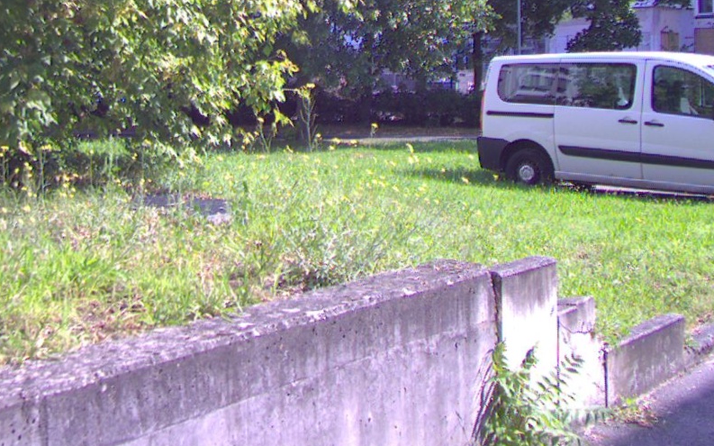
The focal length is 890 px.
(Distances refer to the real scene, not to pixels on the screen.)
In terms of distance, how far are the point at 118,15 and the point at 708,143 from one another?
848 cm

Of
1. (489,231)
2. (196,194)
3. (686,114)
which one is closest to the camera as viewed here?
(196,194)

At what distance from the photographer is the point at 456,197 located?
29.5 ft

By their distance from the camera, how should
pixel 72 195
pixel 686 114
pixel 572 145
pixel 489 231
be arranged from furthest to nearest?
pixel 572 145
pixel 686 114
pixel 489 231
pixel 72 195

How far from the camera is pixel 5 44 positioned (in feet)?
15.6

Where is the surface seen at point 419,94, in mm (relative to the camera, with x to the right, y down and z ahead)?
(1916, -3976, 29482)

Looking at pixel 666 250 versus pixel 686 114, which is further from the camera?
pixel 686 114

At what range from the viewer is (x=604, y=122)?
494 inches

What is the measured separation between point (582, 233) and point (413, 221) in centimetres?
227

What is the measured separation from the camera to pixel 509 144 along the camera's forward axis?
44.1ft

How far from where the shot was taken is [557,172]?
13164 mm

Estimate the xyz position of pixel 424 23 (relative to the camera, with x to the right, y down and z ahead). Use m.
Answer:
(1.42, -4.11, 19.58)

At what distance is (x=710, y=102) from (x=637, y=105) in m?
1.56

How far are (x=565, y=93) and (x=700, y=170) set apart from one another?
6.26ft

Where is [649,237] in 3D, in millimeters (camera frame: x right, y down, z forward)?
(2308, 65, 8112)

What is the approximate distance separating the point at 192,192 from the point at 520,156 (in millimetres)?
8469

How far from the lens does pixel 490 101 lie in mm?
13551

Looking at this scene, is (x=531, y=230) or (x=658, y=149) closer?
(x=531, y=230)

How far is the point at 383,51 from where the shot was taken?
2429cm

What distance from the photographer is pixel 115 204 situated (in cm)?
507

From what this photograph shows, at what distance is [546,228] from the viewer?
7935mm

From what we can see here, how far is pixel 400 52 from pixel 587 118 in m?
7.98
